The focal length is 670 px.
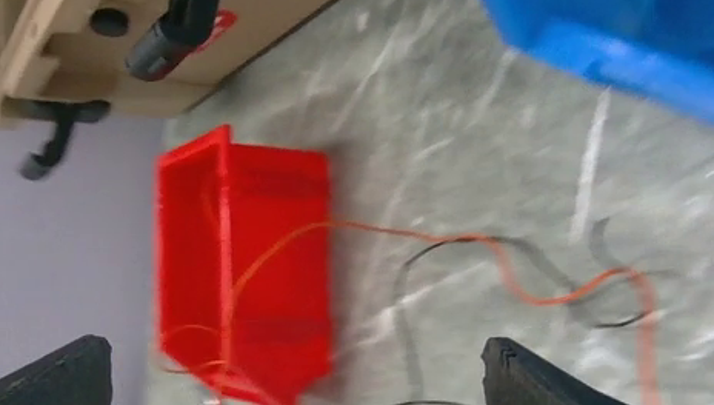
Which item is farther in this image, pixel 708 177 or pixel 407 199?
pixel 407 199

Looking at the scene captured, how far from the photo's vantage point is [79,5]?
1.132ft

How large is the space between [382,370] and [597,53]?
0.229 metres

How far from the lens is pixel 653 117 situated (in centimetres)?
26.7

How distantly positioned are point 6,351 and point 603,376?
2.016 feet

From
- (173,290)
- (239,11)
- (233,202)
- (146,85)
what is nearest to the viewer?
(233,202)

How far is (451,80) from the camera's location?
1.173 ft

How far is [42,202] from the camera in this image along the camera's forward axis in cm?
67.2

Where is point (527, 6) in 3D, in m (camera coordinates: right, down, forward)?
(0.057, -0.065, 0.235)

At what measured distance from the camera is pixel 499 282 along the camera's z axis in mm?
323

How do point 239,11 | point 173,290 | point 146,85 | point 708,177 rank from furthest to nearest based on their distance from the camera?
1. point 146,85
2. point 173,290
3. point 239,11
4. point 708,177

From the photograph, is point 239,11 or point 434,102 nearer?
point 434,102

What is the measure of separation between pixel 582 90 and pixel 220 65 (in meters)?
0.313

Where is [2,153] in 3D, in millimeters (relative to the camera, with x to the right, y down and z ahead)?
(-351, -48, 645)

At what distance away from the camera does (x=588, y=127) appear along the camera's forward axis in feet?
0.950

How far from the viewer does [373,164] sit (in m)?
0.408

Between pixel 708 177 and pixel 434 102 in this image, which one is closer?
pixel 708 177

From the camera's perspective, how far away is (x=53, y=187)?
67.6cm

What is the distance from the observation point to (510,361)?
126 mm

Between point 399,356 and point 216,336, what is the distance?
0.157 meters

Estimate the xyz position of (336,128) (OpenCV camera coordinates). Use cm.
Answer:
(-1.4, -4.7, 44.3)

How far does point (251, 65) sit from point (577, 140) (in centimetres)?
31.9

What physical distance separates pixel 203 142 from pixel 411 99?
0.445 feet
